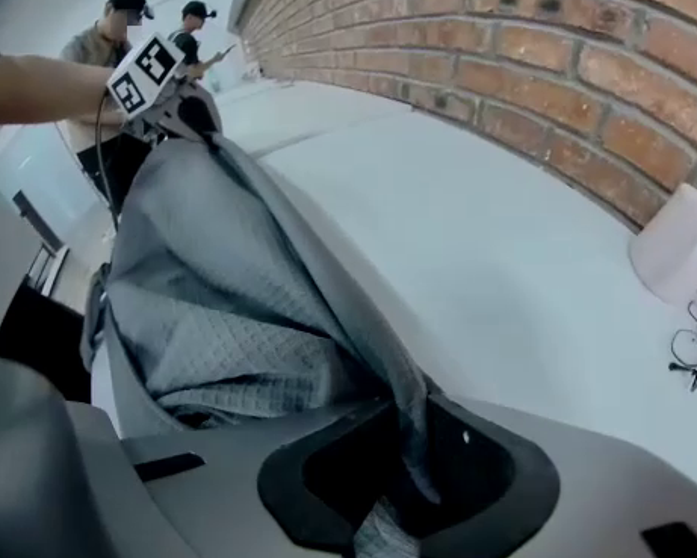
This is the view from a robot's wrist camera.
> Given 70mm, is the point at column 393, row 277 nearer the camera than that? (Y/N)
N.
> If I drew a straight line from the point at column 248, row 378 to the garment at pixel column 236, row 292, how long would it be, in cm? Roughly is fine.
6cm.
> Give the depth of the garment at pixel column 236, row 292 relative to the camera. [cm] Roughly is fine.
16cm.
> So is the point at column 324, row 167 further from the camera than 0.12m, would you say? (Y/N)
Y.
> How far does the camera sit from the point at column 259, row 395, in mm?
132mm.
